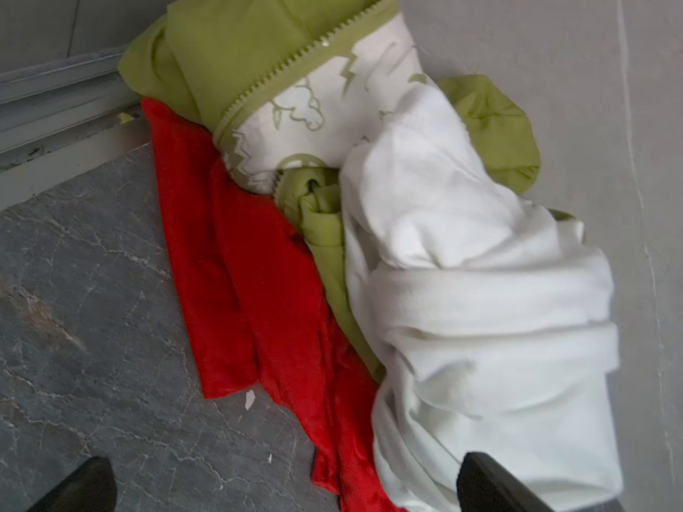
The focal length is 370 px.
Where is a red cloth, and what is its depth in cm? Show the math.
Pixel: (265, 335)
Edges: (195, 360), (323, 296)
Apparent size = √((323 - 195)² + (360 - 296)²) = 143 px
Real size ≈ 7.6 cm
Distance = focal length · real size / apparent size = 370 · 7.6 / 143 = 19.7 cm
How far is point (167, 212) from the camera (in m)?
0.204
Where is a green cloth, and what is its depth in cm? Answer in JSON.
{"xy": [225, 38], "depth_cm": 17.7}
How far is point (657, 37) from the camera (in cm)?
30.0
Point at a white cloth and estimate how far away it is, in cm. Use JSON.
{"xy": [479, 287], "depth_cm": 12.4}
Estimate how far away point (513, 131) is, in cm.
33.4
